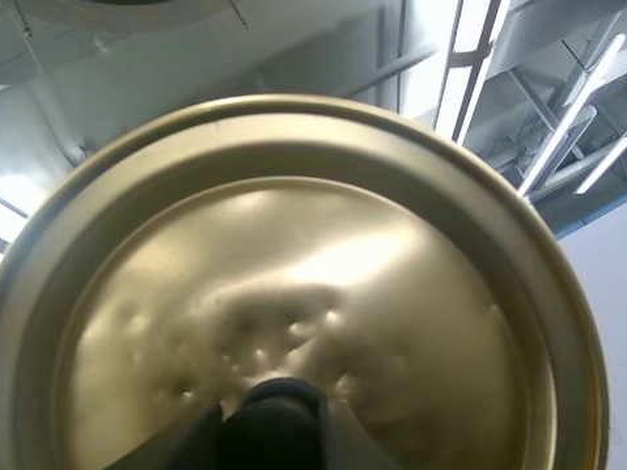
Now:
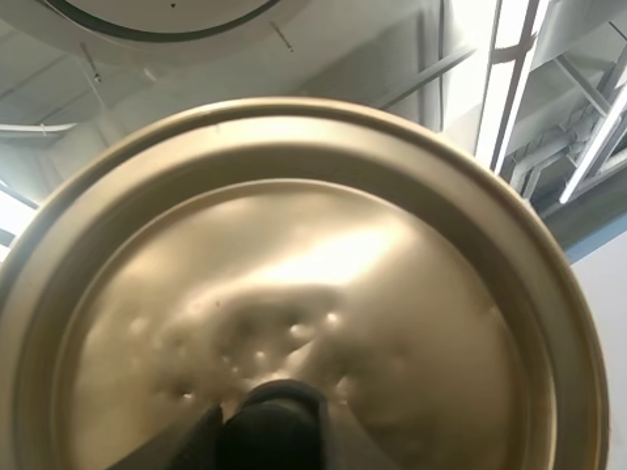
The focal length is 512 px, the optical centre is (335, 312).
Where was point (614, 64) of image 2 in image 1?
[564, 83]
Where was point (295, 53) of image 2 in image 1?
[252, 34]
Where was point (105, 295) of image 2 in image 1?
moved
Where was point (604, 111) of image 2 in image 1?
[552, 127]
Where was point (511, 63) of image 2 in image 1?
[467, 69]
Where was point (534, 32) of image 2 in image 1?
[492, 39]
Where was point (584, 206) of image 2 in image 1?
hidden
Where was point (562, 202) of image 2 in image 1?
hidden
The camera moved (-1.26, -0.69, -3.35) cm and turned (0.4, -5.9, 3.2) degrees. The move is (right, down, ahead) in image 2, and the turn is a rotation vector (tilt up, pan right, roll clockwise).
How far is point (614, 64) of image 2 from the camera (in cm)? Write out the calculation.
Same point in image 1: (564, 83)
Lens distortion: small
With the camera's turn undone = (564, 83) rotated by (-0.4, 5.9, -3.2) degrees = (616, 61)
Parallax in y = 61 - 64 = -3 px, too small to triangulate
Depth ≈ 341.3 cm
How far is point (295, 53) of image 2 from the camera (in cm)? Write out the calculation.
Same point in image 1: (252, 34)
Lens distortion: small
With the camera's turn undone = (252, 34) rotated by (-0.4, 5.9, -3.2) degrees = (291, 46)
Parallax in y = 46 - 53 = -7 px, too small to triangulate
Depth ≈ 163.0 cm
